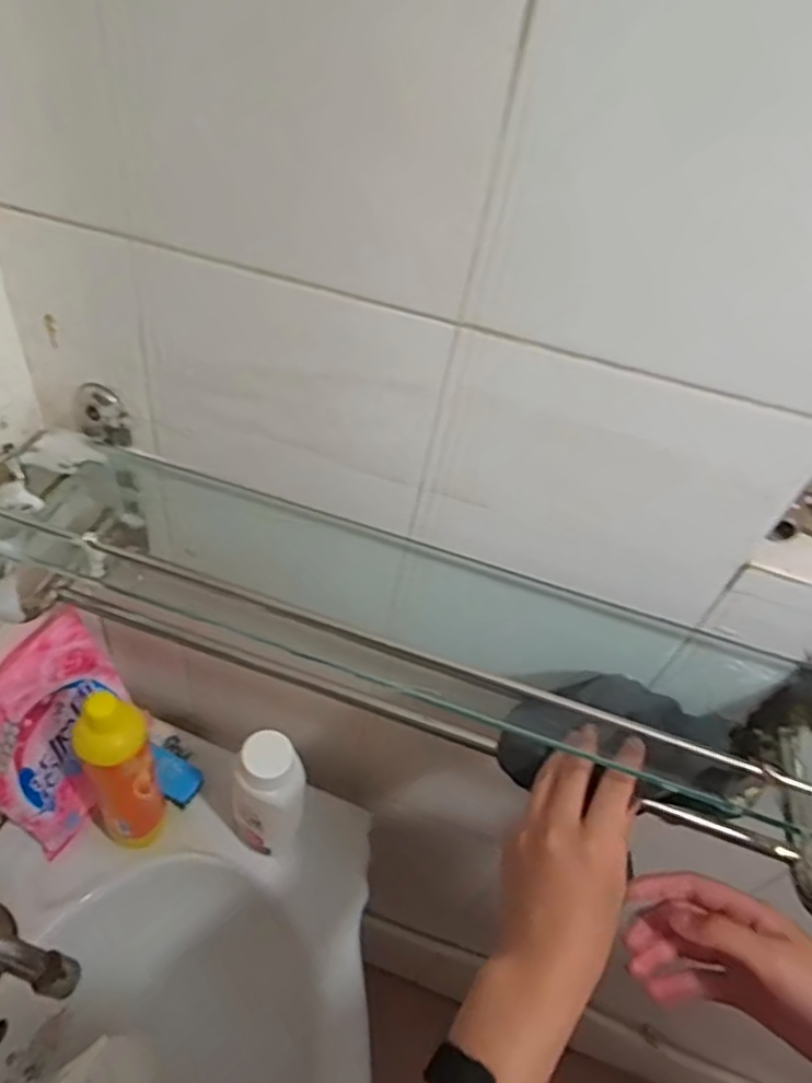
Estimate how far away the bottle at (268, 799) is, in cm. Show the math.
Endpoints: (275, 729), (264, 854)
True span ≈ 11.7 cm
Apparent span = √((275 − 264)² + (854 − 729)²) = 125 px
Focal length ≈ 700 px
Depth = focal length × true span ÷ apparent span = 700 × 11.7 ÷ 125 = 65.5 cm
